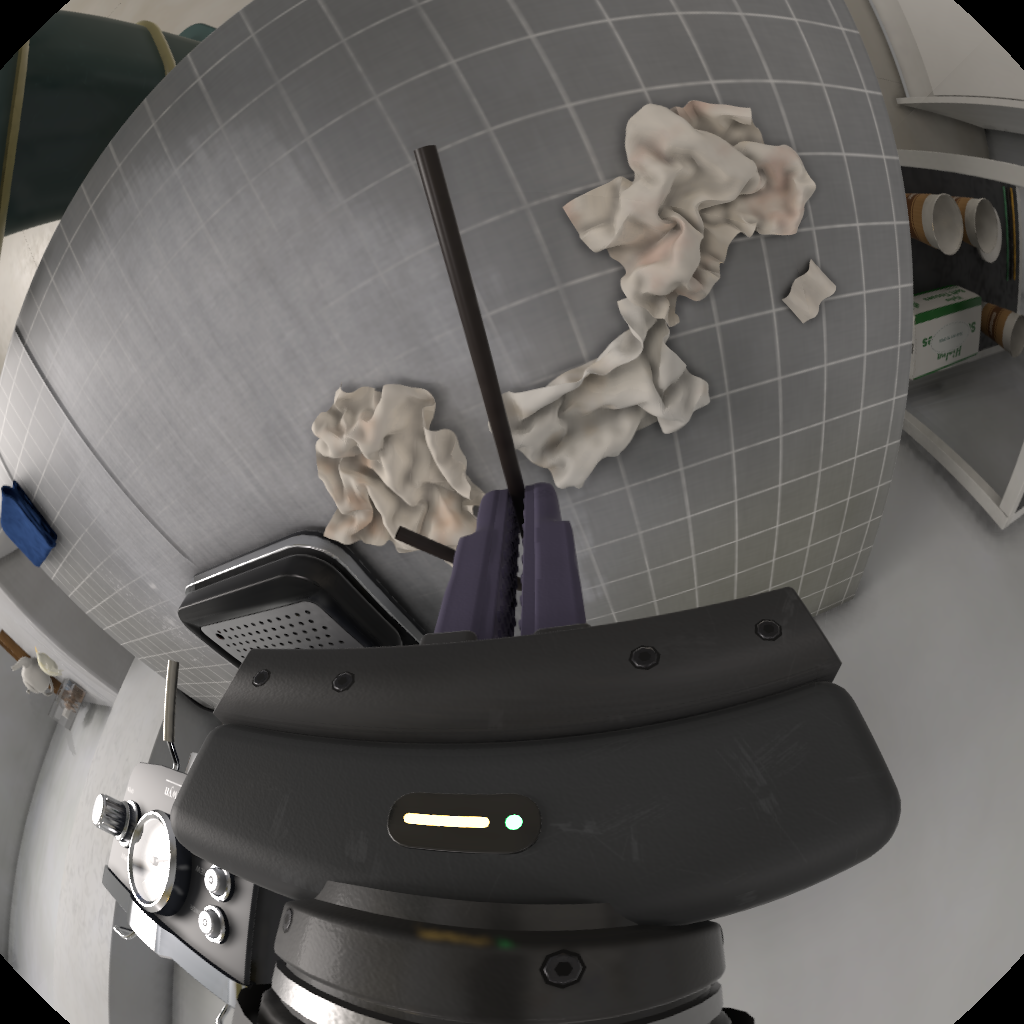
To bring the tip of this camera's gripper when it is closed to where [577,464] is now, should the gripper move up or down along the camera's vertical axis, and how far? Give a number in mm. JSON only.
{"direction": "up", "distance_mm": 23}

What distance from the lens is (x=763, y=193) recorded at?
123mm

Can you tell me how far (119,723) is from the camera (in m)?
0.506

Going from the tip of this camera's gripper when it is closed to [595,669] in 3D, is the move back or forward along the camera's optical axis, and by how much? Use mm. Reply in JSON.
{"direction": "back", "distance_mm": 96}

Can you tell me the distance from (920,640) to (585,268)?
482 mm

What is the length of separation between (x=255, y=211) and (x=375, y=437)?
0.443 ft

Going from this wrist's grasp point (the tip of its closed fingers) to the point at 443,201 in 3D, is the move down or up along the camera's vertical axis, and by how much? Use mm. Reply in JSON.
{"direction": "up", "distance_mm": 77}

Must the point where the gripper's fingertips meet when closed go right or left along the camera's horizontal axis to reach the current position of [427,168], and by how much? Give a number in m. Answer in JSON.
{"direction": "left", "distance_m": 0.025}

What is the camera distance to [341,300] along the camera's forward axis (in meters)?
0.166

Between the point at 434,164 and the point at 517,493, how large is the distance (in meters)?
0.107

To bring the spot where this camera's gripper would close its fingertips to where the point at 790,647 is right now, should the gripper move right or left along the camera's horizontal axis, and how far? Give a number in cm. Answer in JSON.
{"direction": "right", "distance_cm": 3.8}

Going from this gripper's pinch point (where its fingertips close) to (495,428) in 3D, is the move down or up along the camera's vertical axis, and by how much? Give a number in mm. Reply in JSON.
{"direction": "up", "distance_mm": 25}

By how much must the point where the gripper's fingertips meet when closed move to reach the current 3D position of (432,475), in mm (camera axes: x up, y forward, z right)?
(19, 68, -48)

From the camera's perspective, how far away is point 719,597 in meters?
0.315

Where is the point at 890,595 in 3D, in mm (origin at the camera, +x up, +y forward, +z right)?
(-95, 314, 430)

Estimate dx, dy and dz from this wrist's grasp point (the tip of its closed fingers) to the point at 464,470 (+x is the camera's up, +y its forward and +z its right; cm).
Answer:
(2.0, 5.3, -2.8)

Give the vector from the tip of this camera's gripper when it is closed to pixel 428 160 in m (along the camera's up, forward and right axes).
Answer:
(0.086, -0.080, -0.024)

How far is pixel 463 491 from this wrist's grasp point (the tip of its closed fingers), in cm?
6.8

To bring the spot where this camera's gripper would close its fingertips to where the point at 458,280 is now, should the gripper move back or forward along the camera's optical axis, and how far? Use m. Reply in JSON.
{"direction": "back", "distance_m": 0.058}

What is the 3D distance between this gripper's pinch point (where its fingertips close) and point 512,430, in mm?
63
